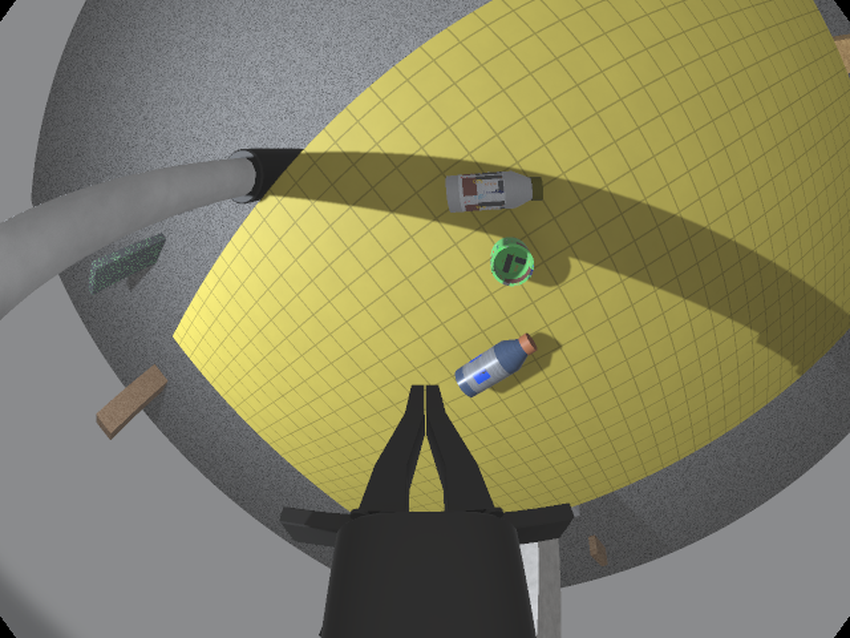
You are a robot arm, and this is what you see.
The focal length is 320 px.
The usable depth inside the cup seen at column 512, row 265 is 4.0 cm.
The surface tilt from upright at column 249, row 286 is 90 degrees.
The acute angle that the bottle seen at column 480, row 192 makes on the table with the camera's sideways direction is 8 degrees.
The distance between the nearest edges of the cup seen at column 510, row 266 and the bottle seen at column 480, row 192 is 4.0 cm.
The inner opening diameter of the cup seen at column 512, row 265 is 4.7 cm.
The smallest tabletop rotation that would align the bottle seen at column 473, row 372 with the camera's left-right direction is 43 degrees.
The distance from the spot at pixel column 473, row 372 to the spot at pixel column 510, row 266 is 16.1 cm.
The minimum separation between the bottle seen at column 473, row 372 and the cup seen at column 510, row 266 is 8.2 cm.
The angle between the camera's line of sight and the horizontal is 62 degrees.
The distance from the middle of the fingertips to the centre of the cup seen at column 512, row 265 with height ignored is 6.0 cm.
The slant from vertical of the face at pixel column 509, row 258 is 90 degrees.
